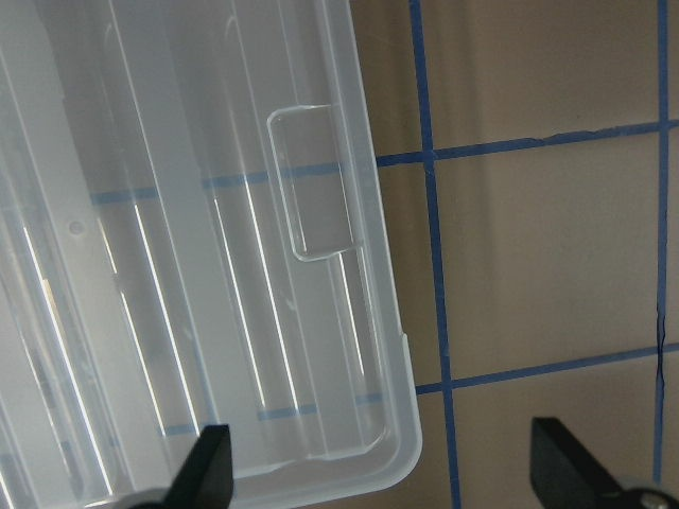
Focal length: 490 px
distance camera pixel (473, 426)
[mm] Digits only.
530
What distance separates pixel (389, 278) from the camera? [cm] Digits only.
31.6
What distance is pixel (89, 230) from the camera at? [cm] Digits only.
44.4
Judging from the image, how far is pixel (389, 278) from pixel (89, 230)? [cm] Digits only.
29.3
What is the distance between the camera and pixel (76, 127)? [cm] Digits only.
42.7
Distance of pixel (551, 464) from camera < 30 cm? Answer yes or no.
Yes
